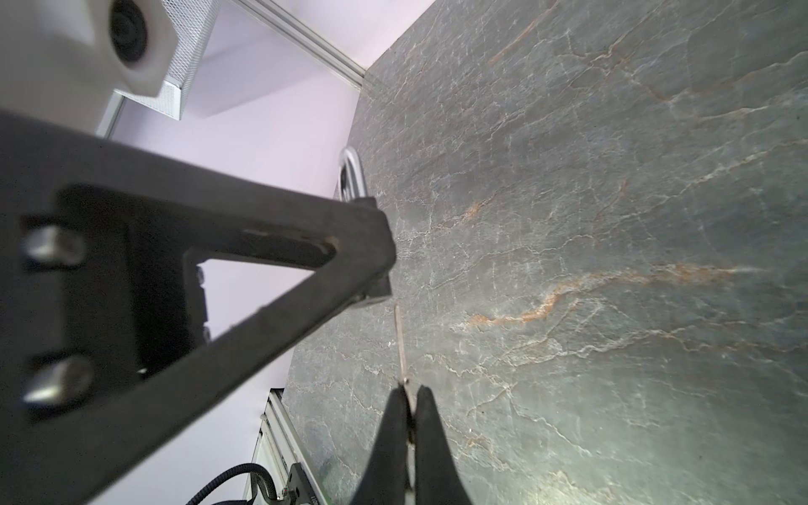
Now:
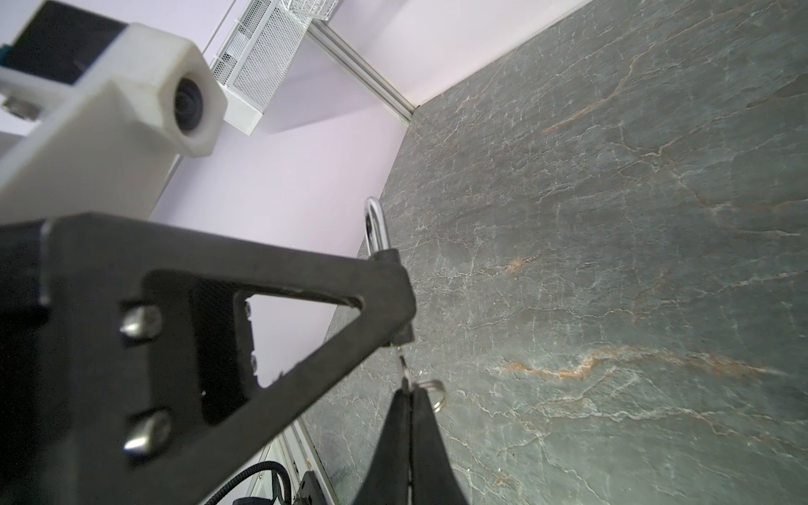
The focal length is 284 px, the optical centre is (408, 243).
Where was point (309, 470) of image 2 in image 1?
[296, 462]
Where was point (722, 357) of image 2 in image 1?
[689, 265]
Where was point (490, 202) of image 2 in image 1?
[442, 150]
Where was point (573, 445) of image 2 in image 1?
[540, 391]
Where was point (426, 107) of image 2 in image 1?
[376, 66]
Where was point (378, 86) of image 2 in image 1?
[322, 50]
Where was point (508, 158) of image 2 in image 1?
[457, 99]
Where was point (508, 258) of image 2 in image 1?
[464, 205]
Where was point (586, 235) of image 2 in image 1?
[539, 162]
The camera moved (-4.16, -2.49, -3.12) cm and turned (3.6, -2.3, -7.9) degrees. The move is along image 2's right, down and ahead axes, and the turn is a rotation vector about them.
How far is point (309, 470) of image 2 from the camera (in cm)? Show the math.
Match in image 1: (296, 462)
Lens distortion: small, but non-square pixels can throw off triangulation
Depth ≈ 46.2 cm
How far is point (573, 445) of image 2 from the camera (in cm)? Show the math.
Match in image 1: (540, 391)
Lens distortion: small, but non-square pixels can throw off triangulation
Depth ≈ 21.3 cm
